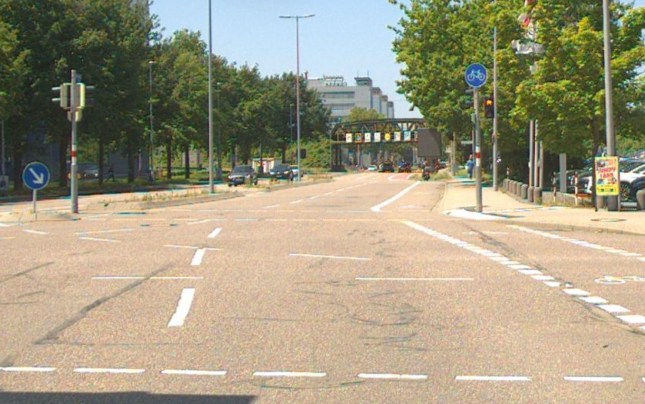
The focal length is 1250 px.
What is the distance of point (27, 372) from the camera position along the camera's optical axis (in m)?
8.88

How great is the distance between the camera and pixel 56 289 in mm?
14049

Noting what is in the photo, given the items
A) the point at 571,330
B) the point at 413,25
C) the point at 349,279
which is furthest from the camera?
the point at 413,25

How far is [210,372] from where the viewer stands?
8.68 m

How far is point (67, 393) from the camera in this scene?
800 cm

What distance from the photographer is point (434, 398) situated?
25.4ft

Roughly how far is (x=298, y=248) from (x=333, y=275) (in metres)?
4.78

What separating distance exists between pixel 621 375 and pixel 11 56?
74318 mm

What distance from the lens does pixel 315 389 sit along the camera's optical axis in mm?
7997

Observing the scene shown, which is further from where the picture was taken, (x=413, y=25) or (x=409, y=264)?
(x=413, y=25)

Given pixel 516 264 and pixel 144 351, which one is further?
pixel 516 264

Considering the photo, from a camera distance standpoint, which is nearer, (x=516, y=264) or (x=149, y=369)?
(x=149, y=369)

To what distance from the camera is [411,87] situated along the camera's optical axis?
3042 inches

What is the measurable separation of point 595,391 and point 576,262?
878 centimetres

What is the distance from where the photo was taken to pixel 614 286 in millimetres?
13571

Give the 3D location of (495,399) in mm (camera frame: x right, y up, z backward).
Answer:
(1065, -1157, -7658)

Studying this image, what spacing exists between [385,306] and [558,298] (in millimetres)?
1847

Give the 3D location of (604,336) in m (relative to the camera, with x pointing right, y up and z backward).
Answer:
(2.30, -1.05, -10.11)

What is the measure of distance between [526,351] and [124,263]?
900 cm

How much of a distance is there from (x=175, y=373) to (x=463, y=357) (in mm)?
2053

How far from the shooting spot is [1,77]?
232 ft

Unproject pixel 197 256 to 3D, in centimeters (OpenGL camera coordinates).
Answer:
(-180, -74, -1857)

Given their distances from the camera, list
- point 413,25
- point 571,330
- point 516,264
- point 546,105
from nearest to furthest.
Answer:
point 571,330 → point 516,264 → point 546,105 → point 413,25
